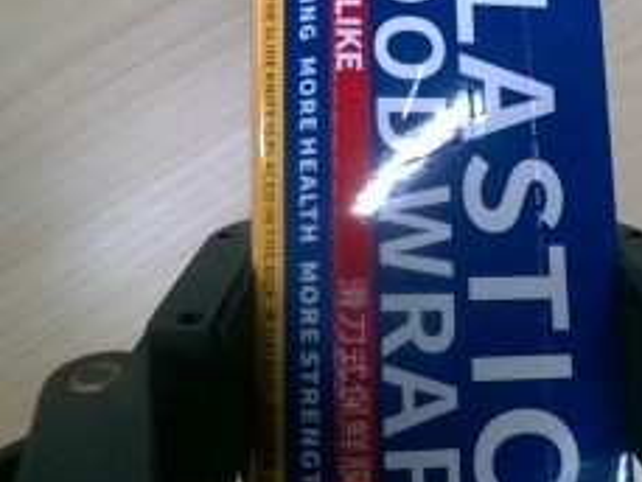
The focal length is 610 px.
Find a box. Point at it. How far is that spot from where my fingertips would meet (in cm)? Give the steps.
Where the fingertips would meet: at (422, 259), depth ≈ 11.2 cm
Box: at (444, 441), depth ≈ 8.0 cm
Ahead = object depth - fingertip depth = 8.0 - 11.2 = -3.2 cm
Right of the fingertips ≈ 0.0 cm
Down from the fingertips ≈ 2.2 cm
Total distance = √(ahead² + right² + down²) = √((-3.2)² + 0.0² + 2.2²) = 3.9 cm
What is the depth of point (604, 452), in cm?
8.2
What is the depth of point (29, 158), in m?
0.214
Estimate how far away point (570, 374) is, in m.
0.083
